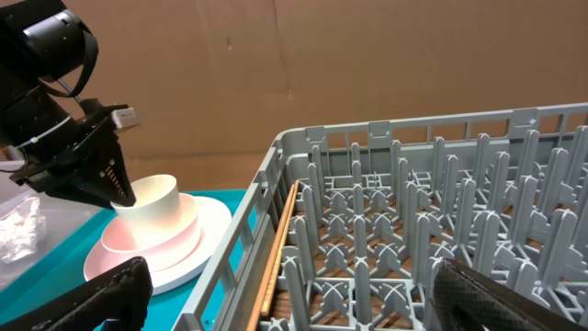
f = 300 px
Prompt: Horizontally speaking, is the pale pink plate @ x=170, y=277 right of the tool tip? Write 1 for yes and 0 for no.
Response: 0

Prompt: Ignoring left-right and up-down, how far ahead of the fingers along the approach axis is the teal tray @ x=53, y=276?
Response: 21.6 cm or so.

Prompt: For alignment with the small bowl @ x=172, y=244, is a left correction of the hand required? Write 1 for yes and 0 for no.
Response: 1

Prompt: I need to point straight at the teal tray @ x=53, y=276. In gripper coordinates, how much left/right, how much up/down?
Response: Shift 31.2 cm to the left and 22.2 cm down.

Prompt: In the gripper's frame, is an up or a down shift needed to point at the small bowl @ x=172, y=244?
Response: Move down.

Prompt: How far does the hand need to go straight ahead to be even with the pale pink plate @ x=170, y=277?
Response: Approx. 17.5 cm.

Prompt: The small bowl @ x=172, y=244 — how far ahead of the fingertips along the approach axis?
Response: Roughly 19.9 cm.

